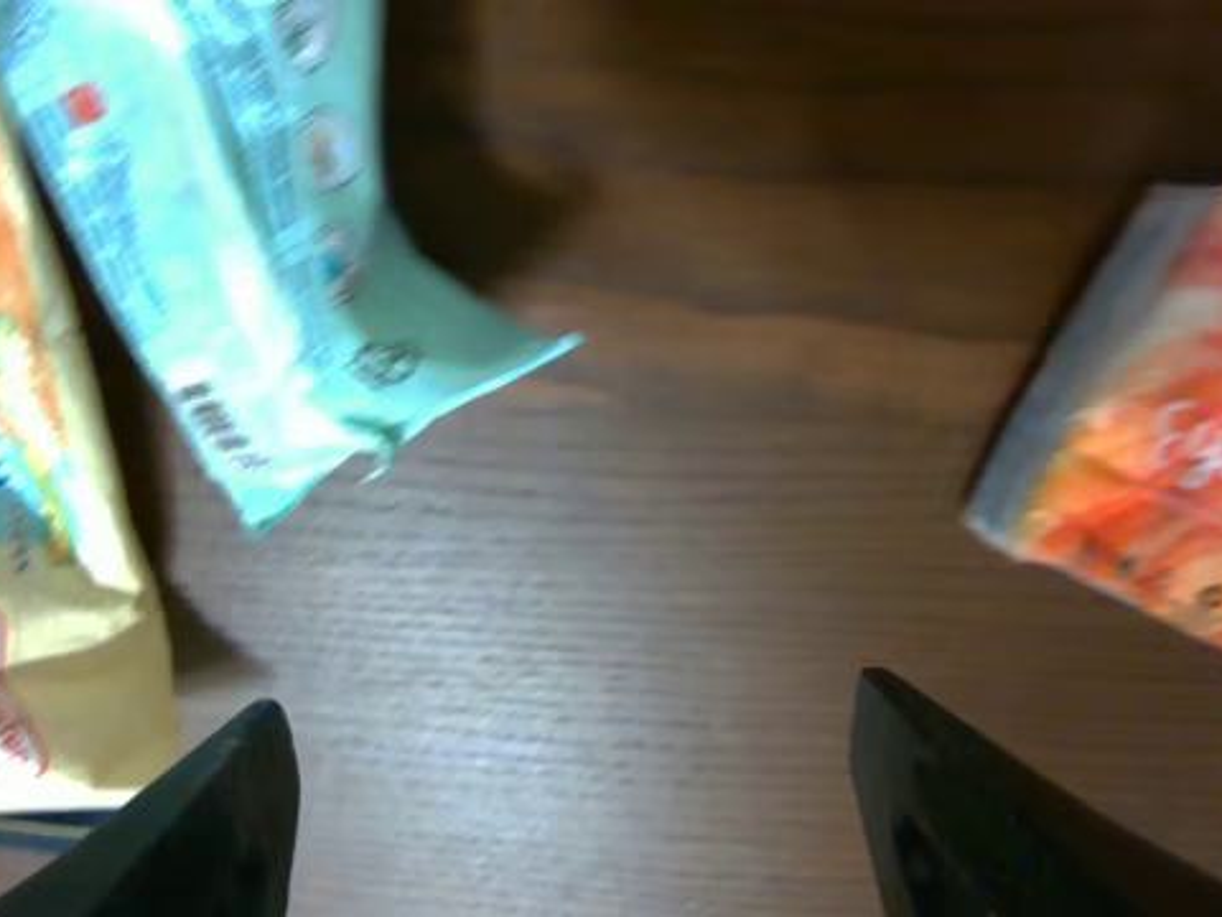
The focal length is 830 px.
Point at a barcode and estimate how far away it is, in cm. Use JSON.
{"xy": [210, 416], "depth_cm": 14.7}
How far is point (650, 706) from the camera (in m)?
0.193
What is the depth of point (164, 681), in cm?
18.4
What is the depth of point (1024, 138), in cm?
15.6
